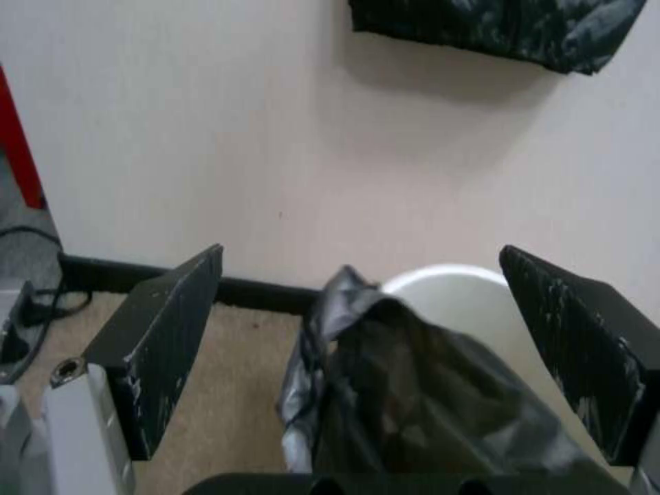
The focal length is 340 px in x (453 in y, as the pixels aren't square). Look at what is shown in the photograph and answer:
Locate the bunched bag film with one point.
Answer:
[386, 371]

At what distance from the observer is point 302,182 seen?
1.669ft

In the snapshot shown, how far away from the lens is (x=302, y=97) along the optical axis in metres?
0.45

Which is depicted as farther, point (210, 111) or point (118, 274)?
point (118, 274)

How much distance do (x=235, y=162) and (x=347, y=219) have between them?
18.4 centimetres

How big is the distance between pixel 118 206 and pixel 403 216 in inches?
17.94

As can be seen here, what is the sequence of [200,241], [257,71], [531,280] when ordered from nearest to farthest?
1. [531,280]
2. [257,71]
3. [200,241]

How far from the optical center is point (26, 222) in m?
0.67

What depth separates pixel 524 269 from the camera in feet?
0.36

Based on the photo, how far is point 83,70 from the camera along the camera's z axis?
0.43m

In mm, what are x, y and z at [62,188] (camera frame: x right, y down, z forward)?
(-419, -70, 520)

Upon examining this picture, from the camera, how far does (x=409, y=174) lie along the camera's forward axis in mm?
502

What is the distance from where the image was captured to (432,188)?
51.4 cm

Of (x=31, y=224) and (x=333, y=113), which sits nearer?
(x=333, y=113)

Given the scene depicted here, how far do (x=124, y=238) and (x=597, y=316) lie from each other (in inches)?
25.11

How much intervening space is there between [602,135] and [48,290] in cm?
89.6

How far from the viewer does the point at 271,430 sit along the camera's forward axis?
0.50 metres

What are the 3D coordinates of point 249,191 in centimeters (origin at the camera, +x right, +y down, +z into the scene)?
(-12.5, -6.5, 51.7)
